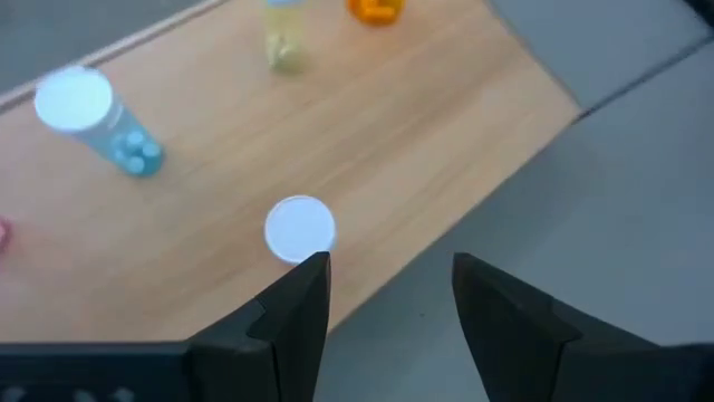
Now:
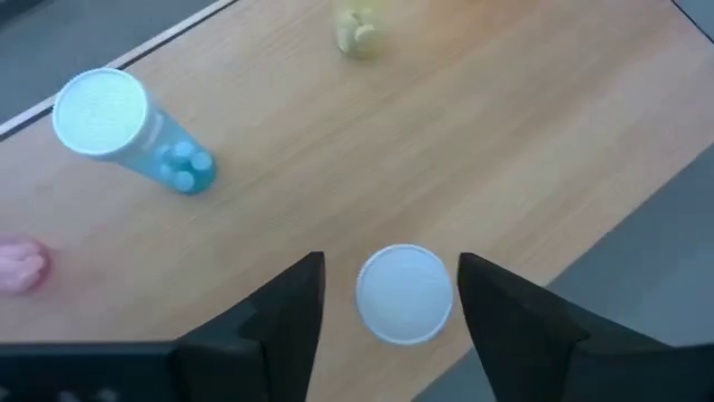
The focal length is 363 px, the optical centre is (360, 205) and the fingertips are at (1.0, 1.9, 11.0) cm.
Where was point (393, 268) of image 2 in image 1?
[293, 214]
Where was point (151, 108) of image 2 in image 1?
[115, 99]
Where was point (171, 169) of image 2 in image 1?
[124, 154]
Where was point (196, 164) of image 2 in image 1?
[147, 151]
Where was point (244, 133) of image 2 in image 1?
[188, 128]
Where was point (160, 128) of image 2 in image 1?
[119, 117]
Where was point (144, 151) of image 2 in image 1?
[107, 133]
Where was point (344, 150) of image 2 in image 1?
[271, 143]
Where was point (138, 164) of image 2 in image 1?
[99, 146]
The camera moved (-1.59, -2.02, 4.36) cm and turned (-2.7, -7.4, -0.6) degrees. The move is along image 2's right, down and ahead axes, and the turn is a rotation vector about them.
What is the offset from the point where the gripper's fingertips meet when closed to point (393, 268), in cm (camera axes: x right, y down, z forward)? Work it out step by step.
Match in image 1: (293, 214)
Lens distortion: small
Without the rotation = (293, 214) rotated by (2.7, 7.4, 0.6) degrees = (341, 196)
Shift in y = 196 - 268 = -72 px
Pixels from centre = 196 - 205 = -9 px
Depth = (focal length · move down - pixels from centre · move ahead) / shift = (363 · (-2.02) - (-9) · 4.36) / (-72) = (-733.26 - (-39.24)) / (-72) = -694.02 / (-72) = 9.6 cm
Right of the camera = (x - centre x) · depth / focal length = (393 - 360) · 9.6 / 363 = 0.9 cm
Down from the camera = (y - centre y) · depth / focal length = (268 - 205) · 9.6 / 363 = 1.7 cm
Offset = (right, down, depth) - fingertips = (0.9, 1.7, 9.6) - (1.0, 1.9, 11.0) = (-0.1, -0.2, -1.4) cm
Between the fingers? yes
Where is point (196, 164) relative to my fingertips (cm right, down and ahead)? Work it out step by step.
Match in image 1: (147, 151)
Lens distortion: small
Without the rotation = (147, 151) rotated by (2.7, 7.4, 0.6) degrees = (205, 135)
Shift in y = 135 - 164 = -29 px
Pixels from centre = 135 - 205 = -70 px
Depth = (focal length · move down - pixels from centre · move ahead) / shift = (363 · (-2.02) - (-70) · 4.36) / (-29) = (-733.26 - (-305.2)) / (-29) = -428.06 / (-29) = 14.8 cm
Right of the camera = (x - centre x) · depth / focal length = (196 - 360) · 14.8 / 363 = -6.7 cm
Down from the camera = (y - centre y) · depth / focal length = (164 - 205) · 14.8 / 363 = -1.7 cm
Offset = (right, down, depth) - fingertips = (-6.7, -1.7, 14.8) - (1.0, 1.9, 11.0) = (-7.7, -3.6, 3.8) cm
Between the fingers? no
